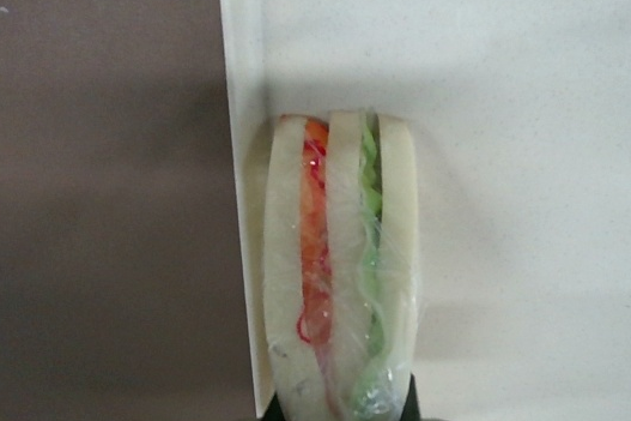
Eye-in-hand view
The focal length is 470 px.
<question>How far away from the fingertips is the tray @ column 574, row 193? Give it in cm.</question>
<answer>About 11.5 centimetres</answer>
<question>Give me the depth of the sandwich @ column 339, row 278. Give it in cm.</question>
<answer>About 13.2 centimetres</answer>
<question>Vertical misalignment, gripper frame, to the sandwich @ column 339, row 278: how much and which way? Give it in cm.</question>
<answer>4.8 centimetres up</answer>
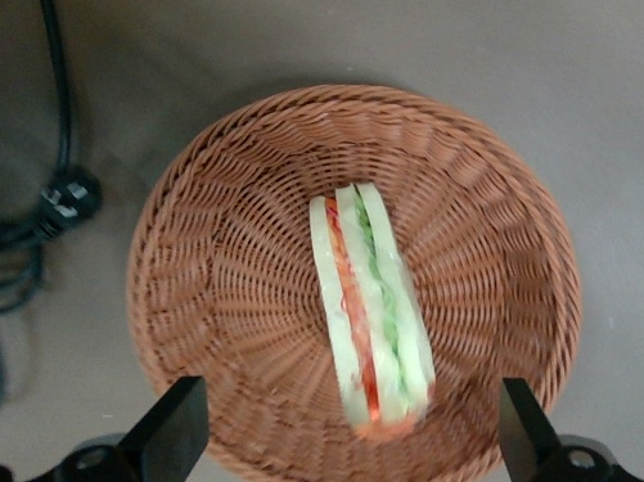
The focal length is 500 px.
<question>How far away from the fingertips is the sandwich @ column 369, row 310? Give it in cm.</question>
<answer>About 11.3 centimetres</answer>
